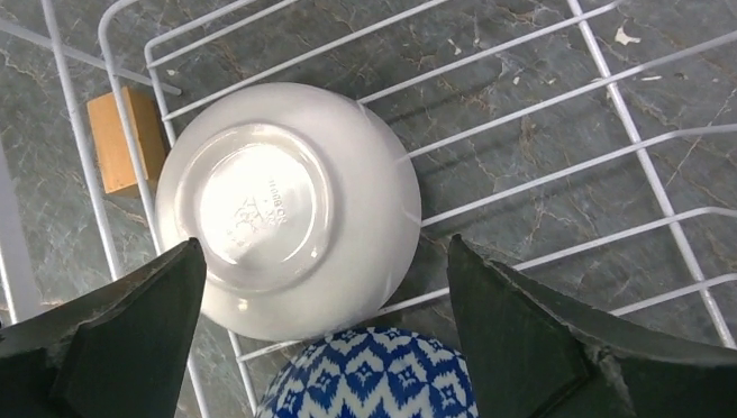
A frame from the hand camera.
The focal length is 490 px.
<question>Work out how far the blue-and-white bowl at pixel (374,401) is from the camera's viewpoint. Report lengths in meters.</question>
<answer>~0.168 m</answer>
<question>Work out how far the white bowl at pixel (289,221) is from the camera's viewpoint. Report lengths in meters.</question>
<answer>~0.163 m</answer>
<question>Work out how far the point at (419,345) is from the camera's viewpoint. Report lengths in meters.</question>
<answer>~0.196 m</answer>
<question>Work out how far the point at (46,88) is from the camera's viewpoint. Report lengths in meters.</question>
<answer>~0.264 m</answer>
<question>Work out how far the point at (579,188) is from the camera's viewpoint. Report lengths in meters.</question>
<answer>~0.229 m</answer>
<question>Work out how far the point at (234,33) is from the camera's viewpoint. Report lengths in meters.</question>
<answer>~0.253 m</answer>
